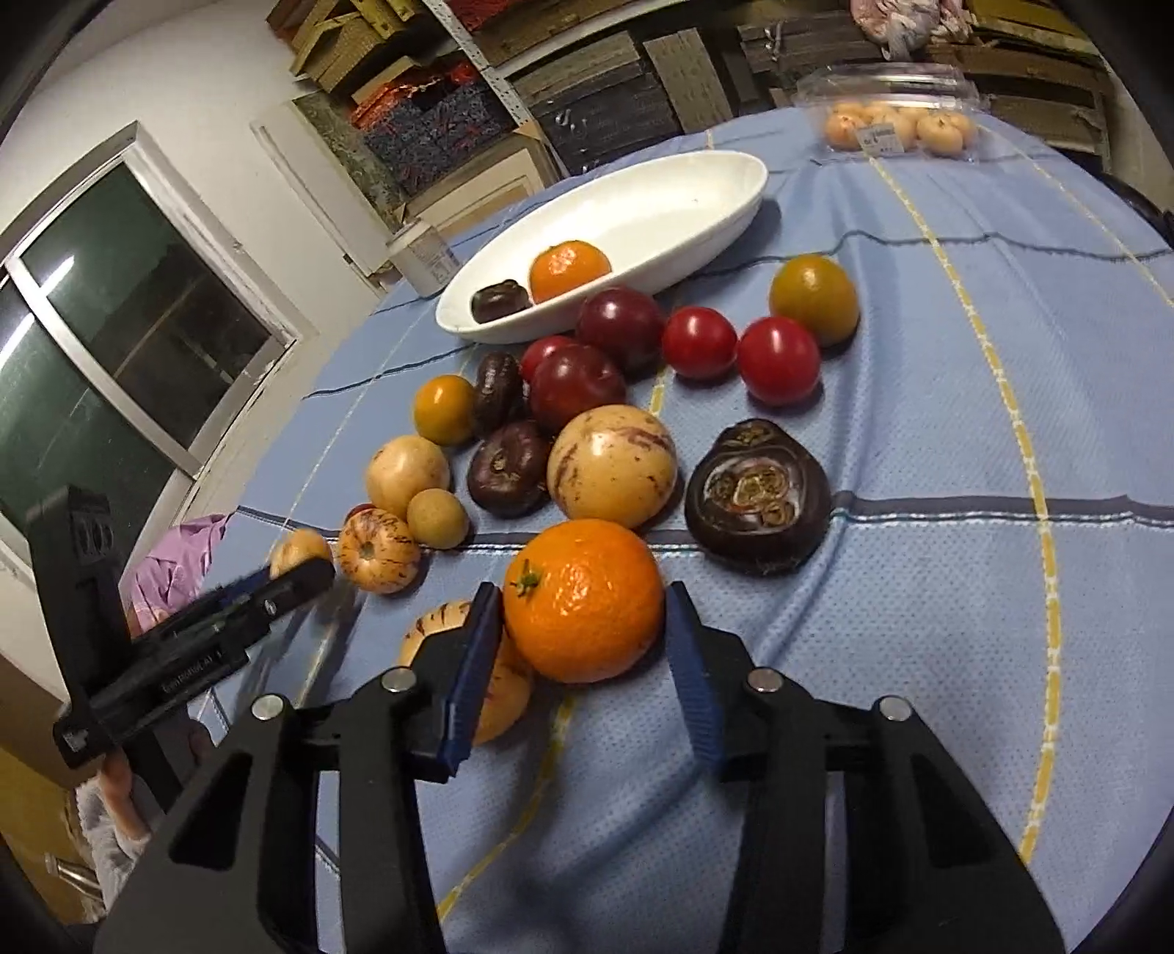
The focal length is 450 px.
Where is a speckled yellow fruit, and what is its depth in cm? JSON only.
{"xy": [613, 461], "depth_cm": 13.8}
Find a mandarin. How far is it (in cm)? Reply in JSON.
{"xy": [585, 591], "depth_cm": 10.4}
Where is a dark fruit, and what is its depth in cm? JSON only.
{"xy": [577, 379], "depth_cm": 16.9}
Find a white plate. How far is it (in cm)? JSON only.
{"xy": [662, 220], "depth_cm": 30.2}
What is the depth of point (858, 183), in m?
0.223
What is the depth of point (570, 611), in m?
0.103
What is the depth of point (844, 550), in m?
0.114
